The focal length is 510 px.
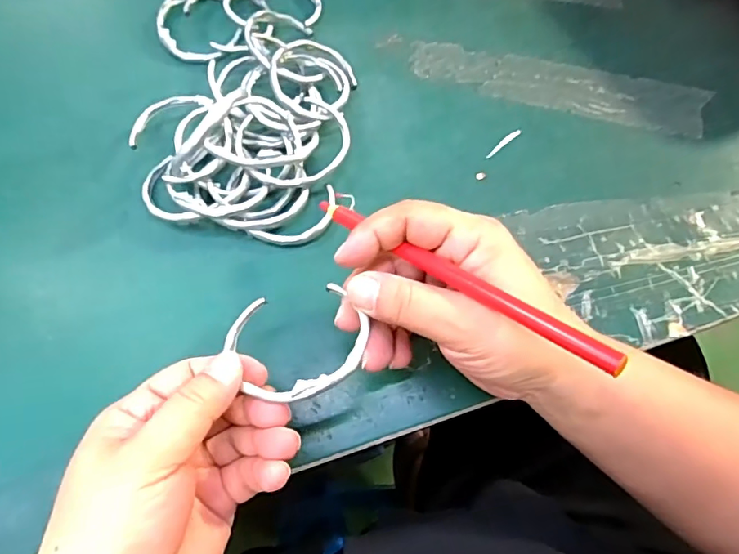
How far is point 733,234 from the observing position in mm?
301

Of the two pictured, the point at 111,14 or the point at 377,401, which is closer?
the point at 377,401

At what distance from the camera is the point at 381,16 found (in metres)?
0.365

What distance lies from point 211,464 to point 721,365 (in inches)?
42.57

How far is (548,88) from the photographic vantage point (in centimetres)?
34.0

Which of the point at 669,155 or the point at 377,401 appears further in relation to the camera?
the point at 669,155

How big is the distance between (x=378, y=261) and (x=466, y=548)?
0.145 metres

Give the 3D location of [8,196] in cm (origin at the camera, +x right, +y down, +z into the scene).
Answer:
(-22.1, -5.0, 31.6)

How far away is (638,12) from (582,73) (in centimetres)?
7.6

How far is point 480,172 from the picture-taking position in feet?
1.038

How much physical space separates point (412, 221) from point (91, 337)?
0.187 m

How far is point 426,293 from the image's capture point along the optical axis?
0.217 m

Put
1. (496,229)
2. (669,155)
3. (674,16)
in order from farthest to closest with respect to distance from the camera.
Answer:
(674,16)
(669,155)
(496,229)

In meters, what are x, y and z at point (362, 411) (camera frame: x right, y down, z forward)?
(-0.003, 0.069, 0.267)

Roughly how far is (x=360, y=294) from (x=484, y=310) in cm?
5.4

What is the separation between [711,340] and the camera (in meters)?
1.003

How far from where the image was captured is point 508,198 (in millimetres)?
311

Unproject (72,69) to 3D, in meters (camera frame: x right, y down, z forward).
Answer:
(-0.204, -0.143, 0.348)

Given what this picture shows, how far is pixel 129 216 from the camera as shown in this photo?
306 mm

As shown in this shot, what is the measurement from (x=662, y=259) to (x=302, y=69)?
0.842 ft

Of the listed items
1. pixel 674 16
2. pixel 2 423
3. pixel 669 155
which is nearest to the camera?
pixel 2 423

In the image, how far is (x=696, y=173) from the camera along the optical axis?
0.317m

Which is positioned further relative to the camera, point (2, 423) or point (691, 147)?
point (691, 147)
